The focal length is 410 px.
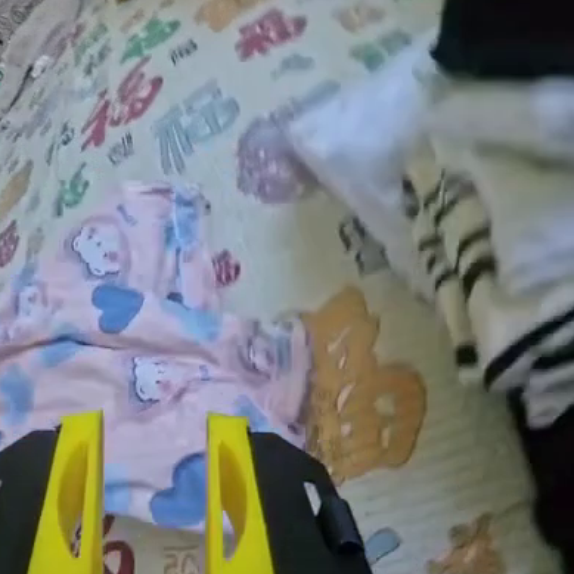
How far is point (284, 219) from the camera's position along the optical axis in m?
0.524

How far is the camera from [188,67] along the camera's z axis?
0.794 m

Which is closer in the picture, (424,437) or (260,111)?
(424,437)

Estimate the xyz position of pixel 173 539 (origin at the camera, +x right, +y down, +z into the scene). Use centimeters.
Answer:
(-11.6, 27.5, 38.7)

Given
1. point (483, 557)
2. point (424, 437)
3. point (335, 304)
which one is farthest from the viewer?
point (335, 304)

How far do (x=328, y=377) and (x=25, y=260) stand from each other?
725 millimetres

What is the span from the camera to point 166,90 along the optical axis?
2.582 ft

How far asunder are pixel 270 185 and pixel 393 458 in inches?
14.26

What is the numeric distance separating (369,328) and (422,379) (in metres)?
0.073

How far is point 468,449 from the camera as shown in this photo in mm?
336

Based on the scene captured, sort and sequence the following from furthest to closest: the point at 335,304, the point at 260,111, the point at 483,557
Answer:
1. the point at 260,111
2. the point at 335,304
3. the point at 483,557

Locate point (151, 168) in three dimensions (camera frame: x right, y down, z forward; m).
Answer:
(-0.215, -0.209, 0.690)

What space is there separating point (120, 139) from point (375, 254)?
586mm

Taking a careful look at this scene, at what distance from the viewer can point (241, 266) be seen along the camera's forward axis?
51.9 centimetres

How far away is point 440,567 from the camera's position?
297 millimetres

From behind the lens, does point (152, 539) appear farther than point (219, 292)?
No

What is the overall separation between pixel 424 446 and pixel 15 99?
1812 mm

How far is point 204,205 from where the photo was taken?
0.594 meters

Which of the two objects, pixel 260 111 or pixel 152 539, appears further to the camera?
pixel 260 111

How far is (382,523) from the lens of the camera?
330 mm

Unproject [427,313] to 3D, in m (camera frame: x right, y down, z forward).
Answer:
(0.135, 0.019, 0.406)

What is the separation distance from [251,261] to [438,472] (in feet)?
1.025

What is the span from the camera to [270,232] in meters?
0.522
